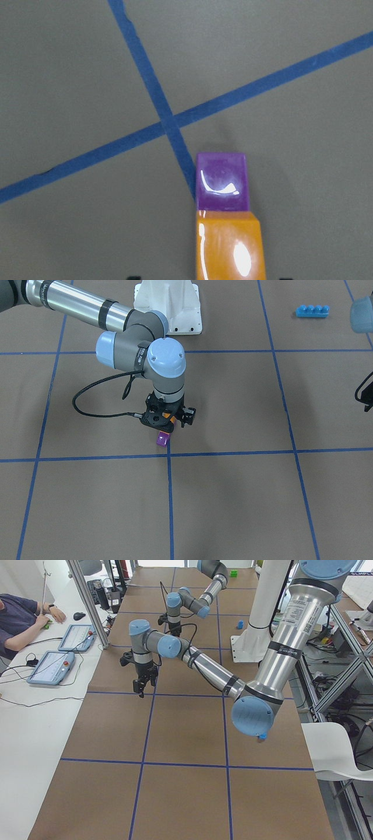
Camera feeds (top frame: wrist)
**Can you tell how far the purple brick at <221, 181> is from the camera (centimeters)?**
approx. 17 cm

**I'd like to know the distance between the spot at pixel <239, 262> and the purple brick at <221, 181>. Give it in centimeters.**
approx. 5 cm

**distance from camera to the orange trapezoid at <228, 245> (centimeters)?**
approx. 15 cm

